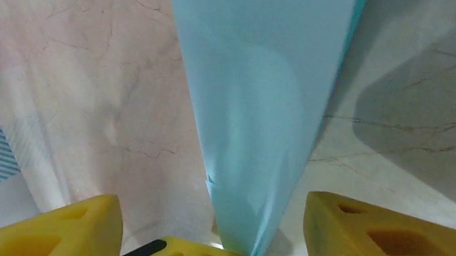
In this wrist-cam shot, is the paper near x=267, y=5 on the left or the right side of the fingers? The paper near x=267, y=5? right.
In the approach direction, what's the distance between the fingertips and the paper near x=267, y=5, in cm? Estimated 3.6 cm.
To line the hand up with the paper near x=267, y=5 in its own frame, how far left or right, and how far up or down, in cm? Move the gripper 1.6 cm right and 4.6 cm up.
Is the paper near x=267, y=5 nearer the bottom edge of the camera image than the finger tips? No.
